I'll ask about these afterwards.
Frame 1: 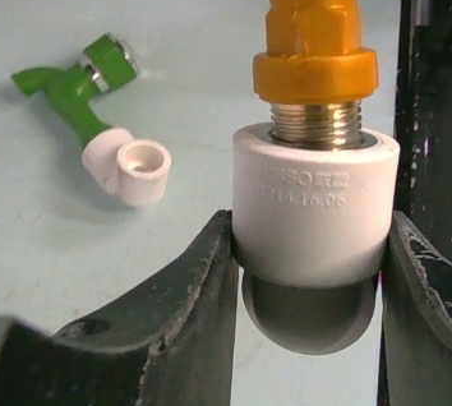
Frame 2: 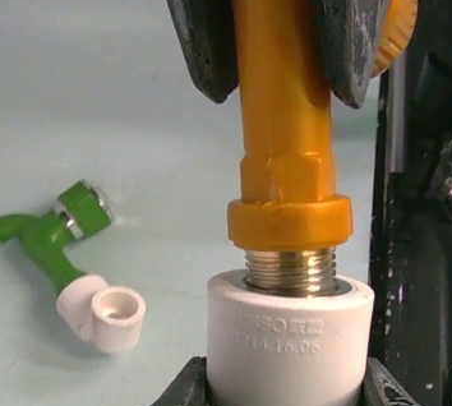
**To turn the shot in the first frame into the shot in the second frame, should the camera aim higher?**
Yes

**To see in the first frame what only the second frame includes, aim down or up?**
Up

